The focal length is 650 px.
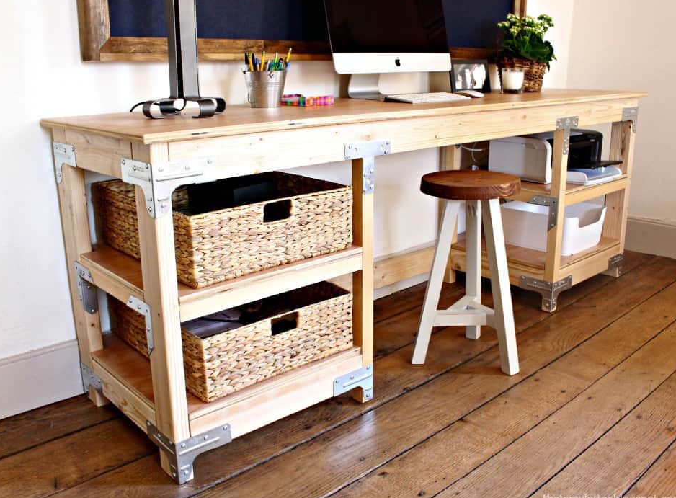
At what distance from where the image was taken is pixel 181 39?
1621 mm

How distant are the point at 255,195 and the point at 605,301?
5.46 feet

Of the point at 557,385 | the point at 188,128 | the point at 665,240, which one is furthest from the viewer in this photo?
the point at 665,240

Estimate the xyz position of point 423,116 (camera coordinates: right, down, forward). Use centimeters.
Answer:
(24, -38, 185)

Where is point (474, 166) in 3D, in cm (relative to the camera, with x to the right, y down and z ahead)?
(62, -37, 294)

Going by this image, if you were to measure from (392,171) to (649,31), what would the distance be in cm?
164

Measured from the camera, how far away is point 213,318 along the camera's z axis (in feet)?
5.90

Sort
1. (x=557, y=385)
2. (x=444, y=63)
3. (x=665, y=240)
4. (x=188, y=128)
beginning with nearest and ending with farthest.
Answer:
(x=188, y=128)
(x=557, y=385)
(x=444, y=63)
(x=665, y=240)

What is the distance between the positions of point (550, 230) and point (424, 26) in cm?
93

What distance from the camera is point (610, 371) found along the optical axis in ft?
6.82

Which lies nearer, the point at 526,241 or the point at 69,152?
the point at 69,152

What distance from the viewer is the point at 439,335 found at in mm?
2333

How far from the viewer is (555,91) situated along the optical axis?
2.86 metres

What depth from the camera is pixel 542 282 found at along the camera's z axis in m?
2.60

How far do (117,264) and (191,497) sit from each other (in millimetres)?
623

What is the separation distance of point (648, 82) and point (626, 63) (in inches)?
6.1

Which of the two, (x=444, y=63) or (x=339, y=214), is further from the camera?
(x=444, y=63)

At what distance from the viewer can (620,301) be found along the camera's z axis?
2.69 meters

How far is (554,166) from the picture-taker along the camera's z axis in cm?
250

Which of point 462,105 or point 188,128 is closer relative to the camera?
point 188,128

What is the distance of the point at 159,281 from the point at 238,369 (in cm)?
33

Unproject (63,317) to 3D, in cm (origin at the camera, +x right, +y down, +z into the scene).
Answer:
(-81, 20, 190)

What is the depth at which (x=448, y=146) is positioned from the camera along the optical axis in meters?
2.82
